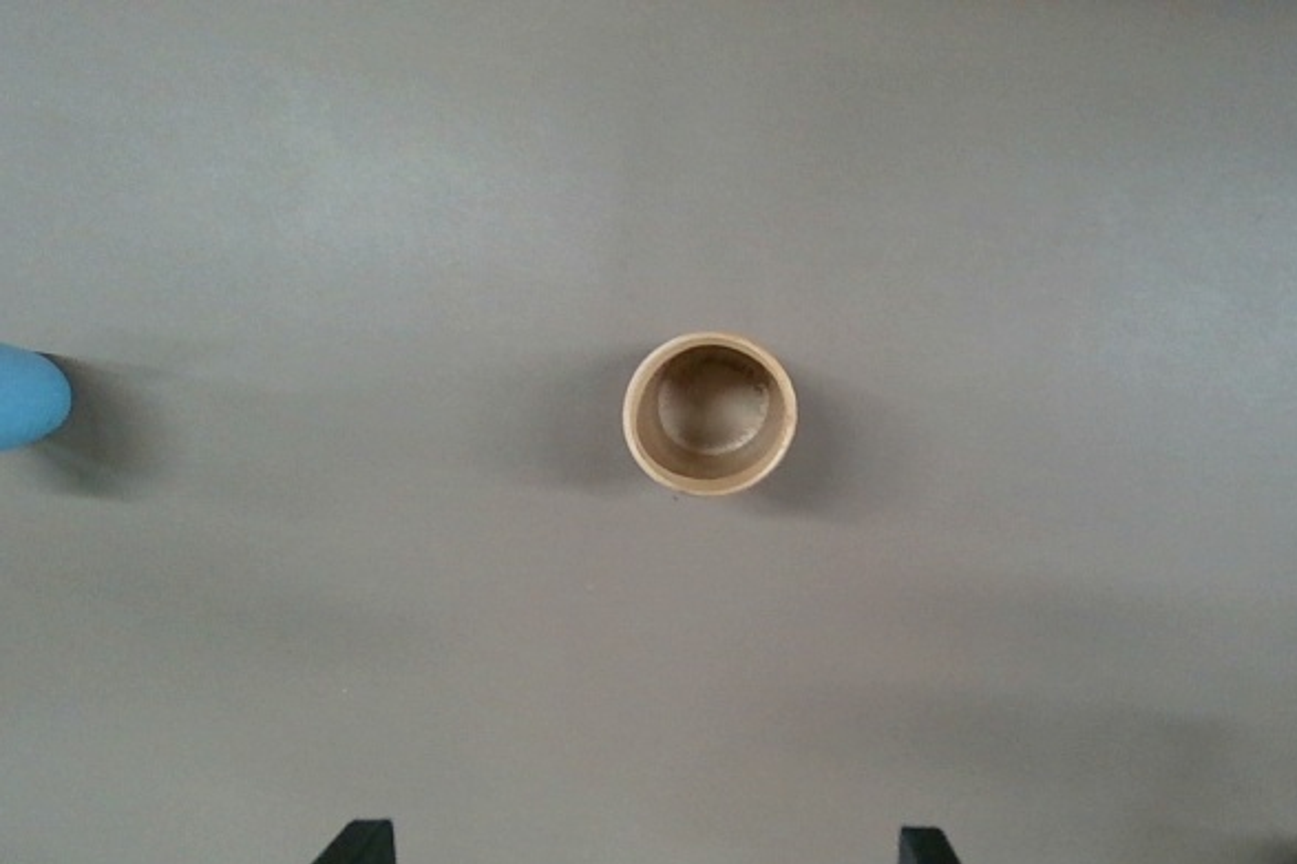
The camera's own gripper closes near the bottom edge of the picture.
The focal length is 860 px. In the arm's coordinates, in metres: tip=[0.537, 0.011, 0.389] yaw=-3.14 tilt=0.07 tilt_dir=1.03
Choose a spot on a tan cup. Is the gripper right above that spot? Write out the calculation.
Tan cup: pixel (710, 403)
Where the gripper would land: (713, 517)
Gap right in the image ~ -0.001 m
Gap up in the image ~ 0.073 m
Image right, in the arm's axes = (cos(yaw), sin(yaw)) = (cos(-3.14), sin(-3.14)) = (-1.000, -0.002)
Image up, in the arm's axes = (-sin(yaw), cos(yaw)) = (0.002, -1.000)
Move = gap right * image right + gap up * image up = -0.001 * (-1.000, -0.002) + 0.073 * (0.002, -1.000) = (0.001, -0.073) m
Goal = tip + move = (0.537, 0.011) + (0.001, -0.073) = (0.538, -0.062) m
Distance to move = sqrt(0.001**2 + (-0.073)**2) = 0.073 m
Lined up (within 0.02 m)? 0.073 >= 0.02, so no
